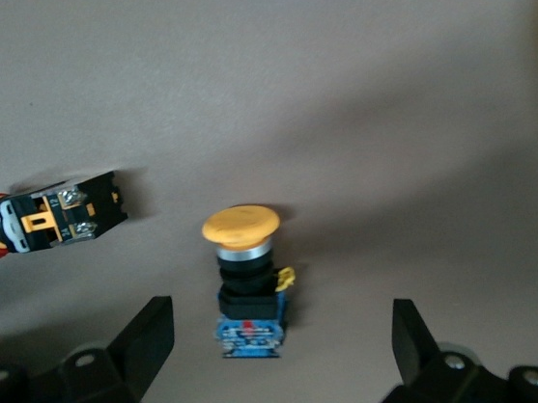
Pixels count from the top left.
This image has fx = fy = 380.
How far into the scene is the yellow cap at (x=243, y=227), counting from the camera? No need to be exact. About 7 inches.
